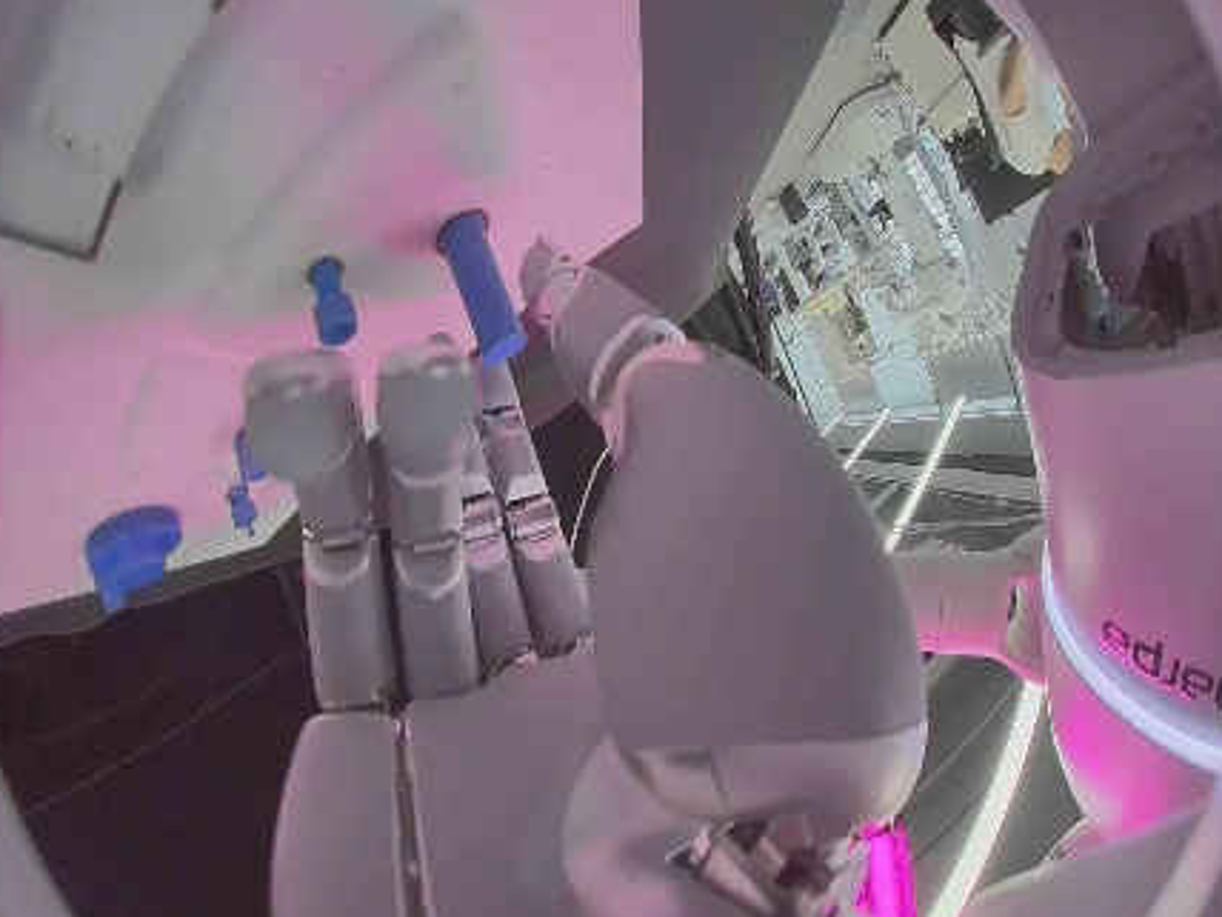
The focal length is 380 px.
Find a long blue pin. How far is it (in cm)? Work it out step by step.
Pixel: (492, 318)
Edge pixels: (456, 218), (504, 358)
Apparent size = √((504 - 456)² + (358 - 218)²) = 148 px
Real size ≈ 4.6 cm
Depth = focal length × real size / apparent size = 380 × 4.6 / 148 = 11.8 cm
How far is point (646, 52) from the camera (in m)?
0.114
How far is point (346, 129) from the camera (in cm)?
7.3
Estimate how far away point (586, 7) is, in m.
0.087
